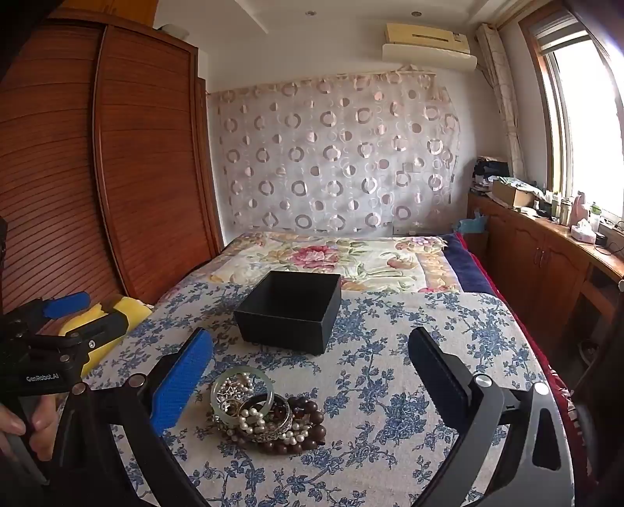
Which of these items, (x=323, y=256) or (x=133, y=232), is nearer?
(x=133, y=232)

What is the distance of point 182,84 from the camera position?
94.8 centimetres

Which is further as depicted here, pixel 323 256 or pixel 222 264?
pixel 323 256

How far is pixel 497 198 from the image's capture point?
1.390m

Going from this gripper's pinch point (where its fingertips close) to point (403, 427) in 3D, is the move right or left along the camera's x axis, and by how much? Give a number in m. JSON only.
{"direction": "right", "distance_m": 0.093}

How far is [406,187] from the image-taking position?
195.2 centimetres

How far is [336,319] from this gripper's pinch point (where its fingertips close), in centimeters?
25.2

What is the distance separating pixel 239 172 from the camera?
2178 millimetres

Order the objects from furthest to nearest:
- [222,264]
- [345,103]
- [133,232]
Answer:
[345,103] > [222,264] > [133,232]

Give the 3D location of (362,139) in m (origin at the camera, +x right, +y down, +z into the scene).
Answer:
(0.448, -1.071, 1.863)

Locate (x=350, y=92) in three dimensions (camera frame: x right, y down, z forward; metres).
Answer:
(0.348, -1.487, 1.694)

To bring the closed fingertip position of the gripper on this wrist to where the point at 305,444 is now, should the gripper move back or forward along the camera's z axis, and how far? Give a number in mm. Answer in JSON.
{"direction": "forward", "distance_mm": 50}

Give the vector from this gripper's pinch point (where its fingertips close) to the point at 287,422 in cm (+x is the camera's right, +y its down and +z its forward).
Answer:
(-2.3, 11.2, 5.7)

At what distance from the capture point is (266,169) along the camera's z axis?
212.3 cm

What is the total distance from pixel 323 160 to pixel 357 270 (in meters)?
1.291

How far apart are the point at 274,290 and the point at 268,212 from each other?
6.527ft

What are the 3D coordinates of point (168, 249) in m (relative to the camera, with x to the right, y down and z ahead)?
(-0.728, -0.069, 1.072)

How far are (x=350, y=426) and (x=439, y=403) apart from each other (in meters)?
0.176

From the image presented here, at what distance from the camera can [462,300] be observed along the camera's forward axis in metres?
0.369

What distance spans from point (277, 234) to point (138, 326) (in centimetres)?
131.0

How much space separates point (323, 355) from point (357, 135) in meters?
2.018

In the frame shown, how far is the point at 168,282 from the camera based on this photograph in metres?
1.069

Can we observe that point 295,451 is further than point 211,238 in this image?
No

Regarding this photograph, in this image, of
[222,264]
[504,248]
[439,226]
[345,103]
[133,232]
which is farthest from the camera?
[439,226]

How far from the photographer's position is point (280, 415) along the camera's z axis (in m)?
0.201

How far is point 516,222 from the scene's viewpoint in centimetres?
114.3

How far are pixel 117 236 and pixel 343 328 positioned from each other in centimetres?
94.6
